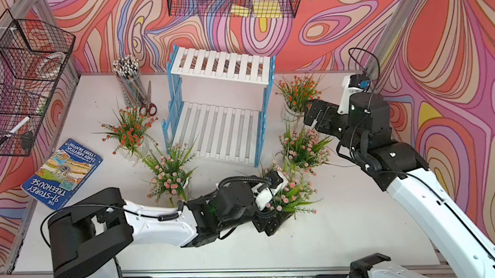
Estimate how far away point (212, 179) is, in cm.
94.2
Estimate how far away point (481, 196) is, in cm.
75.3
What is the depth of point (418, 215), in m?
0.484
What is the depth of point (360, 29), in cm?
113.2
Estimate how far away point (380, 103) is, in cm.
55.1
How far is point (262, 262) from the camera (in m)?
0.792
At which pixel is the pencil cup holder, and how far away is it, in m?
(126, 67), 0.986 m
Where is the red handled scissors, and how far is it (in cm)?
(149, 109), 111.4 cm
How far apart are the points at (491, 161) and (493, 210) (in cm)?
11.6
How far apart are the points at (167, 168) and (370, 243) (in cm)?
58.5
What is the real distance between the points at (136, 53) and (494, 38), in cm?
105.6
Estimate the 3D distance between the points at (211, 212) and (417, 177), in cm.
37.8
